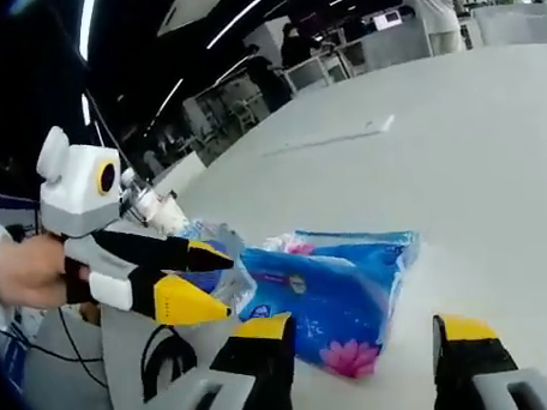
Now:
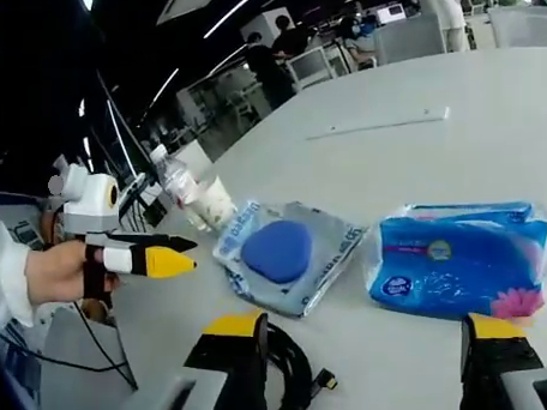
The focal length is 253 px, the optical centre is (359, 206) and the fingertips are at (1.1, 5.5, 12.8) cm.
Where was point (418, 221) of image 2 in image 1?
[272, 253]
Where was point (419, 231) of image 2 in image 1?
[273, 263]
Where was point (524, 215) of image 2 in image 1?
[405, 249]
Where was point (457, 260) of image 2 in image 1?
[312, 297]
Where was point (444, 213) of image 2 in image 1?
[324, 243]
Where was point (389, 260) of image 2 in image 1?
[261, 287]
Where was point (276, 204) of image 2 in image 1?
[214, 224]
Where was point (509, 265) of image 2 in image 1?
[357, 308]
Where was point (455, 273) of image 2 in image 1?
[310, 311]
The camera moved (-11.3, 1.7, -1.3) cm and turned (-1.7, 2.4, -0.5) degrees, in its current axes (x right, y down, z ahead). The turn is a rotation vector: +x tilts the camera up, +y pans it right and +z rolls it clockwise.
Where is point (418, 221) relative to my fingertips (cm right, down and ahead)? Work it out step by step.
Match in image 1: (272, 253)
Lens distortion: small
Corrected for the turn = (272, 253) rotated by (1.7, -2.4, 0.5) degrees = (260, 245)
Parallax in x = 260 - 418 = -158 px
Pixels from centre = 260 - 359 = -99 px
Depth = (focal length × move right - pixels from centre × move ahead) / parallax = (253 × (-11.3) - (-99) × (-1.3)) / (-158) = (-2858.9 - 128.7) / (-158) = -2987.6 / (-158) = 18.9 cm
Right of the camera = (x - centre x) × depth / focal length = (418 - 359) × 18.9 / 253 = 4.4 cm
Down from the camera = (y - centre y) × depth / focal length = (221 - 206) × 18.9 / 253 = 1.1 cm
From the fingertips = (right, down, depth) - fingertips = (4.4, 1.1, 18.9) - (1.1, 5.5, 12.8) = (3.3, -4.4, 6.1) cm
Would closing now pinch that exact spot? no
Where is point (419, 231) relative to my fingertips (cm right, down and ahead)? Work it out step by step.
Match in image 1: (273, 263)
Lens distortion: small
Corrected for the turn = (273, 263) rotated by (1.7, -2.4, 0.5) degrees = (261, 255)
Parallax in x = 261 - 419 = -158 px
Pixels from centre = 261 - 359 = -98 px
Depth = (focal length × move right - pixels from centre × move ahead) / parallax = (253 × (-11.3) - (-98) × (-1.3)) / (-158) = (-2858.9 - 127.4) / (-158) = -2986.3 / (-158) = 18.9 cm
Right of the camera ≈ 4.6 cm
Down from the camera ≈ 2.0 cm
From the fingertips = (right, down, depth) - fingertips = (4.6, 2.0, 18.9) - (1.1, 5.5, 12.8) = (3.5, -3.5, 6.1) cm
Would closing now pinch that exact spot? no
